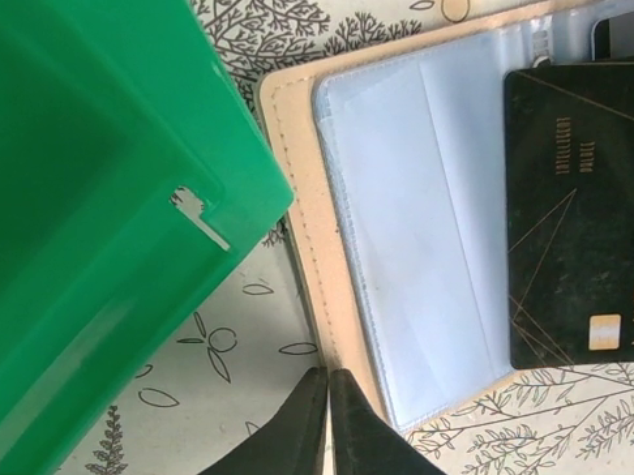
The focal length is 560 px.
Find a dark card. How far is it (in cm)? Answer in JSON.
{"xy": [617, 123], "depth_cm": 14.2}
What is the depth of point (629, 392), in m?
0.20
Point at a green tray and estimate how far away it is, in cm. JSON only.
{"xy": [7, 116], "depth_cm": 10.8}
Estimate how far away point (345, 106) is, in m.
0.13
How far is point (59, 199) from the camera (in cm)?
11.5
